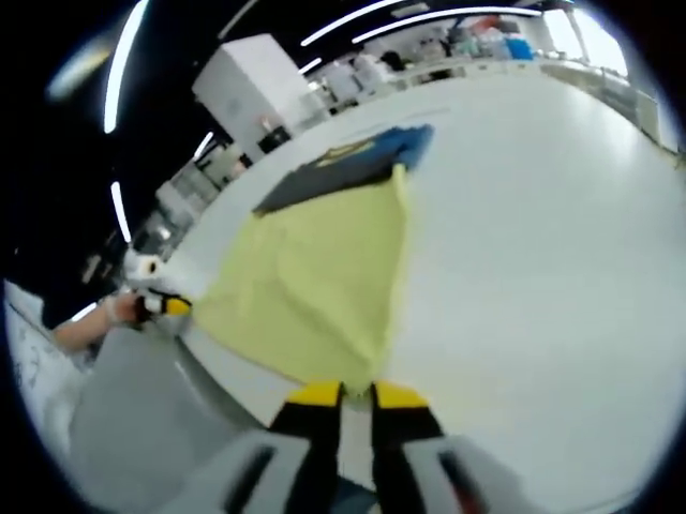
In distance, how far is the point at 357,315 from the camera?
15.7cm

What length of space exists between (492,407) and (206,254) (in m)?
0.66

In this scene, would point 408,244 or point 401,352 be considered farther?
point 408,244

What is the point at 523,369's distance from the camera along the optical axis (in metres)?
0.08

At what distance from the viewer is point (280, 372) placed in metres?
0.16

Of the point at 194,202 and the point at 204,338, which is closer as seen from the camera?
the point at 204,338

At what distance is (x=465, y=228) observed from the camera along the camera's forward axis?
156mm

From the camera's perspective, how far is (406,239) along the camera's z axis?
7.02 inches

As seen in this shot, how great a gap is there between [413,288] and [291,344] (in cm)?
10.5

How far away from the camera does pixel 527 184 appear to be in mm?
145

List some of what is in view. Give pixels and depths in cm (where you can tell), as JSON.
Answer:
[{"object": "grey chair seat", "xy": [129, 419]}, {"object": "dark template", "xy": [343, 161], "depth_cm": 36.8}, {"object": "pale yellow garment", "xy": [315, 278], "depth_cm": 20.5}, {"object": "white table", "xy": [536, 269], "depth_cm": 10.8}]

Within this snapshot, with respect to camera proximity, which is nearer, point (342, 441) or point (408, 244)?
point (342, 441)

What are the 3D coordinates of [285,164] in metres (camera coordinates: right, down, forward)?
(-0.227, -0.381, 0.668)

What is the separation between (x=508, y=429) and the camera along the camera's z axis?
70 millimetres

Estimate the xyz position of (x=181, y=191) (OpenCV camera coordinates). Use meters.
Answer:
(-4.566, -2.291, 4.383)

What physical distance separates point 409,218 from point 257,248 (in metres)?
0.24

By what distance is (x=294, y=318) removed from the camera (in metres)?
0.19

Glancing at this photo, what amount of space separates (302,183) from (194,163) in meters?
6.65
